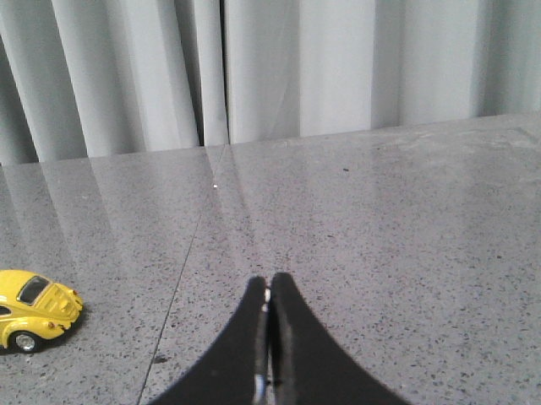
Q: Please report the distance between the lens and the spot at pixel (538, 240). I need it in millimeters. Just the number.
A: 321
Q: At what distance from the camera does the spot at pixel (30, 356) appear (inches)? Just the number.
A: 10.1
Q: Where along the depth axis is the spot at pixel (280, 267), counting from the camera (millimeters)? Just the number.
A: 322
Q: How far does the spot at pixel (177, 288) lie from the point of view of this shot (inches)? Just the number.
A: 12.2
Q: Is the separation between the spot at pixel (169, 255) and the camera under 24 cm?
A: no
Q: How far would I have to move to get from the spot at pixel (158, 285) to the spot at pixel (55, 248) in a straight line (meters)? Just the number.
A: 0.141
